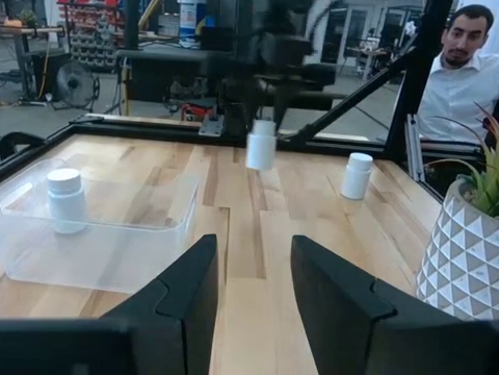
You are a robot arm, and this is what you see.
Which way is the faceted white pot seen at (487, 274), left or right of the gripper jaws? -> right
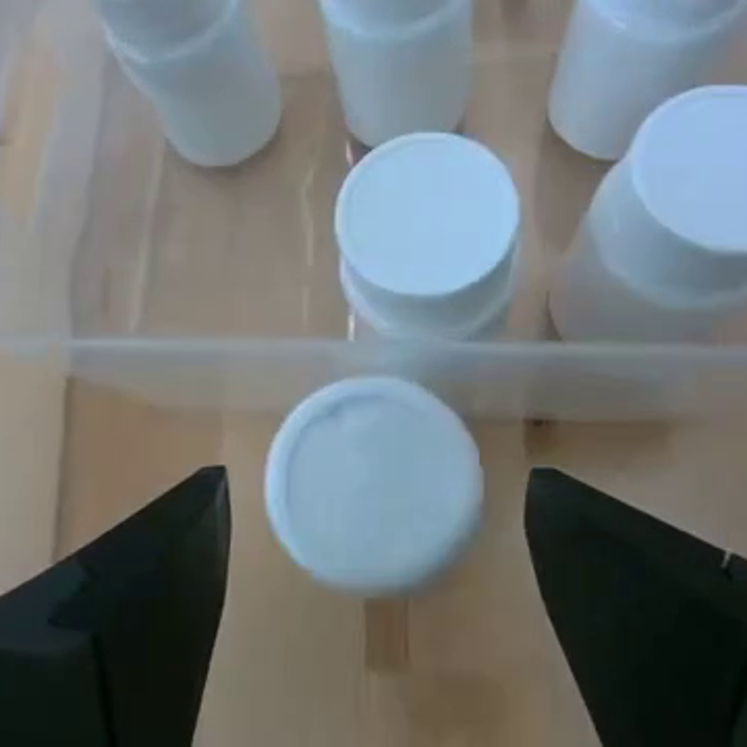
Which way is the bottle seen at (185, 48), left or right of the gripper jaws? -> left
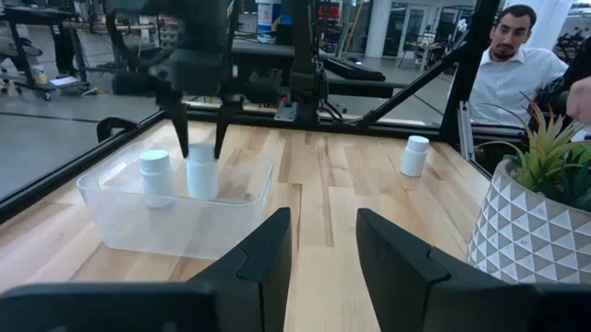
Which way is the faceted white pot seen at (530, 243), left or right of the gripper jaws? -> right
